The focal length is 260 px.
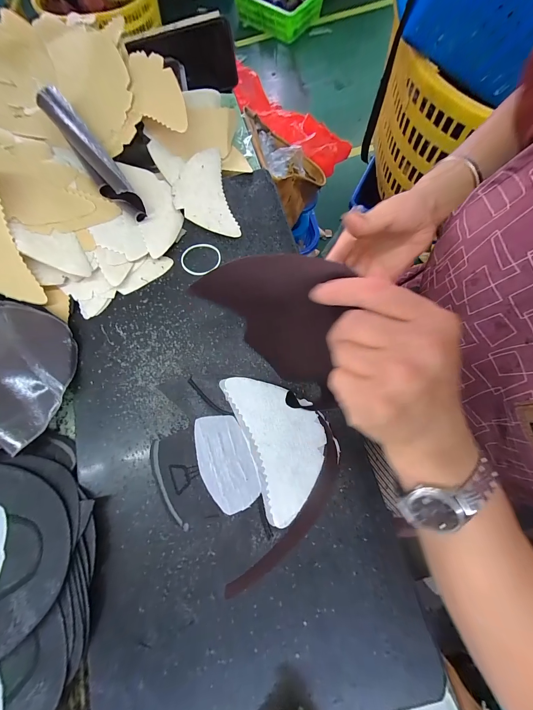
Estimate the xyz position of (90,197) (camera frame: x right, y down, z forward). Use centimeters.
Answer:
(-21.5, -19.4, 32.0)

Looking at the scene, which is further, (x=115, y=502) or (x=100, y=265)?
(x=100, y=265)

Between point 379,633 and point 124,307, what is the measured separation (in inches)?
16.58

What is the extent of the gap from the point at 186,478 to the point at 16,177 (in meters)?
0.378

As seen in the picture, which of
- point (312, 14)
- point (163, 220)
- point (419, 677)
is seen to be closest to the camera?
point (419, 677)

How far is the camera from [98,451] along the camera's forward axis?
28.3cm

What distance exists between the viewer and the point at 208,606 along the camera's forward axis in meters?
0.242

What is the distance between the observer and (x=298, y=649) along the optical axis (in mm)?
231

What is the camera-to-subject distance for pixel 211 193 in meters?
0.358

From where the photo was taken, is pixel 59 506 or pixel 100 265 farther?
pixel 100 265

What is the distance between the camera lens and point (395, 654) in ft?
0.747

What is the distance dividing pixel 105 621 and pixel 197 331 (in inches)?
11.54

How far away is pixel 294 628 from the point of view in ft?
0.775

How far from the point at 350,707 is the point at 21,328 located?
0.489 m

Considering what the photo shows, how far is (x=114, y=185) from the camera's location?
313mm

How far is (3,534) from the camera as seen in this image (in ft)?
0.842

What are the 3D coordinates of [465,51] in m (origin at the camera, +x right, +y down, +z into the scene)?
(0.285, -0.437, 0.387)

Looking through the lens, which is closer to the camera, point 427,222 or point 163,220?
point 427,222

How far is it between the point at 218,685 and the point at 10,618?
19.5 cm

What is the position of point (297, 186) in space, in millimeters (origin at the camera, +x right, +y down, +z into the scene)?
(55, -302, 476)

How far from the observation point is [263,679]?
226 mm

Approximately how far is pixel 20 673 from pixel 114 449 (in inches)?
7.81

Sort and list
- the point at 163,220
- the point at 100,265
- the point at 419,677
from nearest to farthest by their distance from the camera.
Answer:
the point at 419,677 < the point at 100,265 < the point at 163,220
